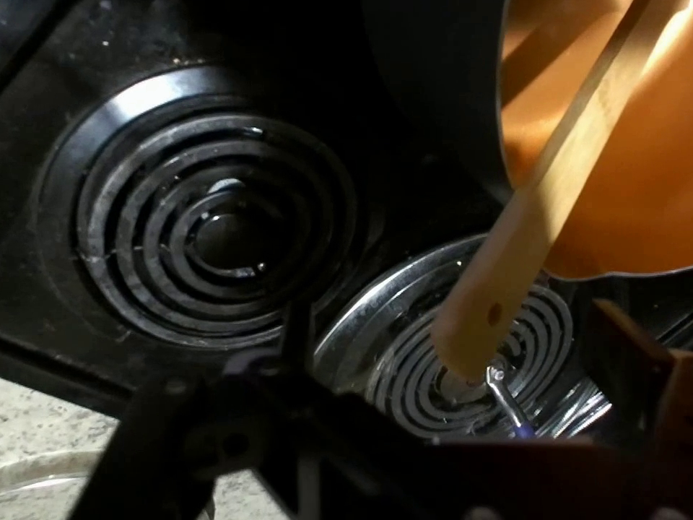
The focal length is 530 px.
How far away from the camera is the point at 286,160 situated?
0.883 ft

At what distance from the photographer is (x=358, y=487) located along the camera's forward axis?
0.08 metres

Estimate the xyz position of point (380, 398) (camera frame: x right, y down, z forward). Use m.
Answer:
(0.026, 0.106, 0.404)

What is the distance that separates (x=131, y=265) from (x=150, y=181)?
0.157ft

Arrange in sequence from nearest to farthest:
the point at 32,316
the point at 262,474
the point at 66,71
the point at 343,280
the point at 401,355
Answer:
the point at 262,474 < the point at 66,71 < the point at 32,316 < the point at 343,280 < the point at 401,355

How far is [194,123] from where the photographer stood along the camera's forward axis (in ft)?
0.80

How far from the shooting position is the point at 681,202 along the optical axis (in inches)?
10.27

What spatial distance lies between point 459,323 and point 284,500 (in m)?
0.07

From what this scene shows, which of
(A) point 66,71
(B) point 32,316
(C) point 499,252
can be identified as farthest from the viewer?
(B) point 32,316

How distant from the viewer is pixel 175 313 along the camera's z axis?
0.30 meters

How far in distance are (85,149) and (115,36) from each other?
0.05 meters

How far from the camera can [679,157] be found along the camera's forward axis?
281 mm

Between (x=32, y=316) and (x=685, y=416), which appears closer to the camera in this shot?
(x=685, y=416)

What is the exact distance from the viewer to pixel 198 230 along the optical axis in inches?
10.84

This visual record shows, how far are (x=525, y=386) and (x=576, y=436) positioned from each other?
0.373ft

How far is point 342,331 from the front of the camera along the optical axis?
1.140ft

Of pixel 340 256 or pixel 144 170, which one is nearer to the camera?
pixel 144 170

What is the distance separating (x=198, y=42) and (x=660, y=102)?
0.849ft

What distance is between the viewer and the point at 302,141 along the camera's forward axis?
0.27 meters

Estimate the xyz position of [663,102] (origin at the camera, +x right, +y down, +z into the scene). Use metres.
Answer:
(0.183, -0.091, 0.306)

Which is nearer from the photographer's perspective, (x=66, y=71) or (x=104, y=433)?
(x=66, y=71)

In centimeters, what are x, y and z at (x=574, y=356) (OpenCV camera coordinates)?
(20.1, 8.5, 46.7)

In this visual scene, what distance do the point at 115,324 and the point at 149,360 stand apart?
36 millimetres
